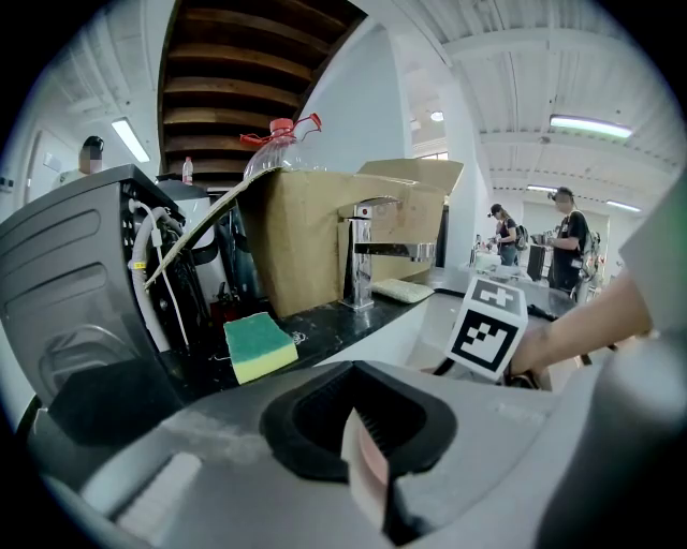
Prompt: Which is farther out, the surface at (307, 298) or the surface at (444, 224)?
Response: the surface at (444, 224)

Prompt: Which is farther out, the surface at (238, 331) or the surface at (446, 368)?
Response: the surface at (446, 368)

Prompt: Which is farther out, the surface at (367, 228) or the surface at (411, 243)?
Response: the surface at (367, 228)

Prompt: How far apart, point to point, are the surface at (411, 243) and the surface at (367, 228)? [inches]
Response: 3.7 in

